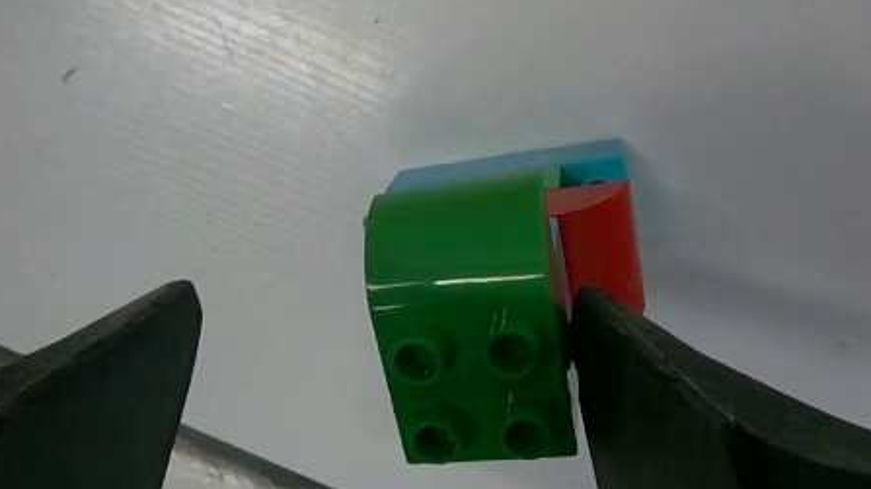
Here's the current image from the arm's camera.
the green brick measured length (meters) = 0.051
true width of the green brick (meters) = 0.033
